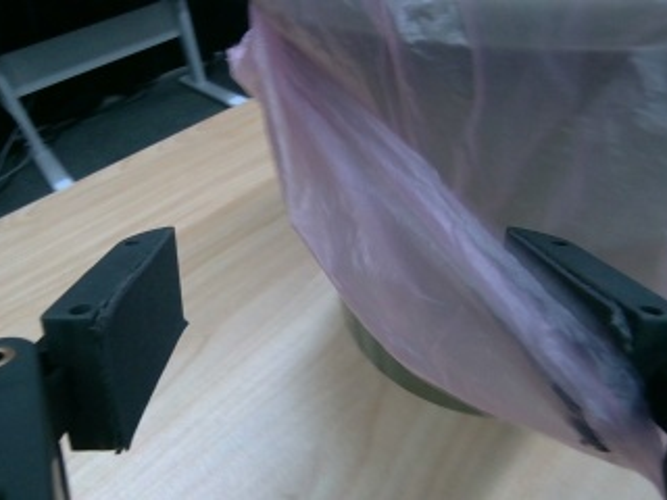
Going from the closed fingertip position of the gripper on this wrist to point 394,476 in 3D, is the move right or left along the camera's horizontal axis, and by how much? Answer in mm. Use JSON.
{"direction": "right", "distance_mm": 27}

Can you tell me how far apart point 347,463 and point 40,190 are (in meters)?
1.75

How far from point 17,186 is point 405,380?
1838 mm

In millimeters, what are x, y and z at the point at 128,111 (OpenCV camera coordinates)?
(-931, -628, 1982)

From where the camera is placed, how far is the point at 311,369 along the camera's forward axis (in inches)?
10.02

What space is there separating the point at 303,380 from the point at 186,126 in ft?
5.91

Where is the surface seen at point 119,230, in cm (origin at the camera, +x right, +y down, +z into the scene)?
(-17.3, -1.6, 35.4)

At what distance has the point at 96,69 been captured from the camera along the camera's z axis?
1932mm

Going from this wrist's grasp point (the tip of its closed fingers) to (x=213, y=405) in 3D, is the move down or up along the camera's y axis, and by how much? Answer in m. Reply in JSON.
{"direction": "down", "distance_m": 0.077}

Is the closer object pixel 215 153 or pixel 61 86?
pixel 215 153

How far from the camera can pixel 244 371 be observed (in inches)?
10.06

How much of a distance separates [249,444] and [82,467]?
0.09 meters

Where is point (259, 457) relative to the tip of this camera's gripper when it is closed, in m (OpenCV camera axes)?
(-0.038, 0.095, 0.107)

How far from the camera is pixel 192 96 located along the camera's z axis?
2.04 metres

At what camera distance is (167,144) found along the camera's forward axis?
1.473 ft

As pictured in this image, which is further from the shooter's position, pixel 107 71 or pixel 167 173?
pixel 107 71

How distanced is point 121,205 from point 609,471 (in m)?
0.38

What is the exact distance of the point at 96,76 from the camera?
1.95 meters

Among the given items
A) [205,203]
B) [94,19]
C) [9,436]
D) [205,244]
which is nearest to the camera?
[9,436]

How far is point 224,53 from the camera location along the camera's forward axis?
221.6 cm

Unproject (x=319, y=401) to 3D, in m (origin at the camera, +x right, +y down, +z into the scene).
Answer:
(-0.008, 0.080, 0.240)

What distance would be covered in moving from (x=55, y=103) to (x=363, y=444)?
7.062 feet

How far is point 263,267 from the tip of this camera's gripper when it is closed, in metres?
0.21

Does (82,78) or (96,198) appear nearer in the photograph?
(96,198)

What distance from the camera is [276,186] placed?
384mm

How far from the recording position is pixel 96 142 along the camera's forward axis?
179.8 cm

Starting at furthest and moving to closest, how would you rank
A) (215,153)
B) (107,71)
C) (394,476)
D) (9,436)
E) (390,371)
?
1. (107,71)
2. (215,153)
3. (390,371)
4. (394,476)
5. (9,436)
